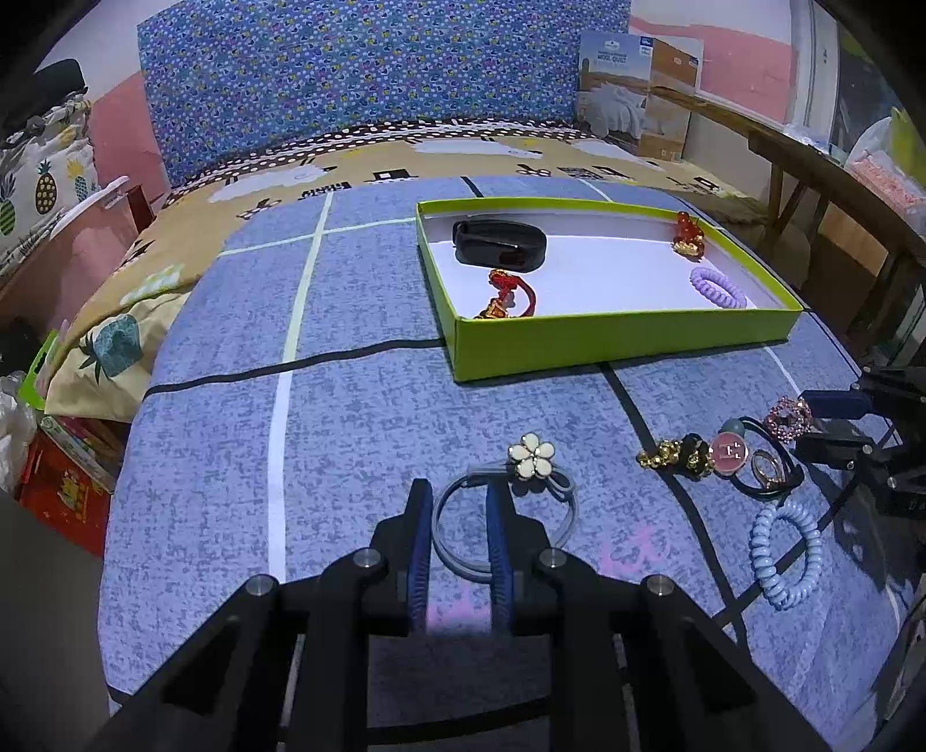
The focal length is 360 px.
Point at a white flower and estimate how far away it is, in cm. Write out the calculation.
Pixel: (528, 455)
Edges: (531, 432), (531, 478)
Span in the image = 478 - 432 = 46 px
Actual span: about 1.6 cm
Distance = focal length * actual span / span in the image = 360 * 1.6 / 46 = 12.5 cm
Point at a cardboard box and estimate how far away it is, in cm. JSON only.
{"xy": [612, 286], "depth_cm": 21.7}
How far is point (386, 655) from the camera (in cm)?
8.8
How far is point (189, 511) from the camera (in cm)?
11.1
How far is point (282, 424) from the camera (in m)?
0.143
